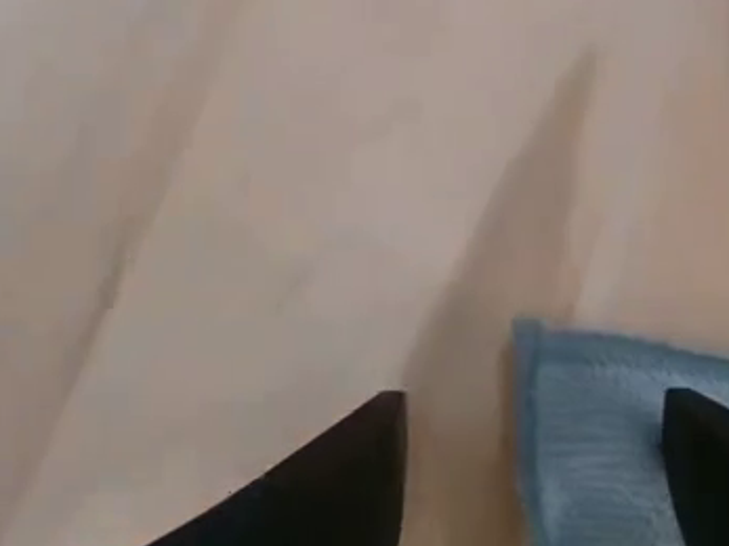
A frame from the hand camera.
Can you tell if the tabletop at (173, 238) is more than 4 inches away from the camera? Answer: Yep
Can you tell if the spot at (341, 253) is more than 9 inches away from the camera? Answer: Nope
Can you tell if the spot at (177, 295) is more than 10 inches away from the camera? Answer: Nope
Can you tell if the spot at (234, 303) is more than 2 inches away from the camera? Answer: Yep
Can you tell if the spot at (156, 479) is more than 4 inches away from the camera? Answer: Yep
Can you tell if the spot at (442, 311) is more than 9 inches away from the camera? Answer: Nope
